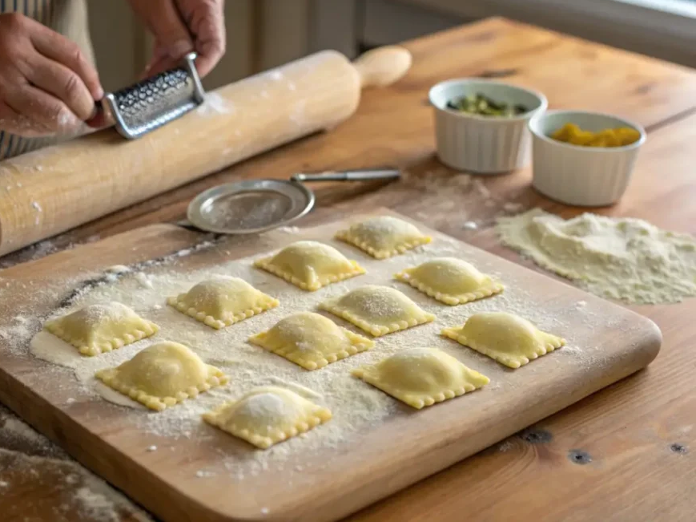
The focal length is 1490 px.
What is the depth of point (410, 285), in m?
0.863
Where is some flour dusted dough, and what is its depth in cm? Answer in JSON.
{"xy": [422, 377], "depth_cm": 76.3}
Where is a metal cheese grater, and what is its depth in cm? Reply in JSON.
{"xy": [155, 100], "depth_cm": 96.8}
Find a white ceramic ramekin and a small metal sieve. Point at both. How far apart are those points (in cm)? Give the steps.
White ceramic ramekin: pixel (483, 131), depth ≈ 101.4 cm
Small metal sieve: pixel (263, 201), depth ≈ 96.2 cm
Offset across the image ≈ 15.6 cm
Depth offset = 101.4 − 96.2 = 5.2 cm
Total distance = √(offset across the image² + depth offset²) = √(15.6² + 5.2²) = 16.4 cm
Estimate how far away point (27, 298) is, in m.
0.847
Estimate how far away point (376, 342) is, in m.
0.807
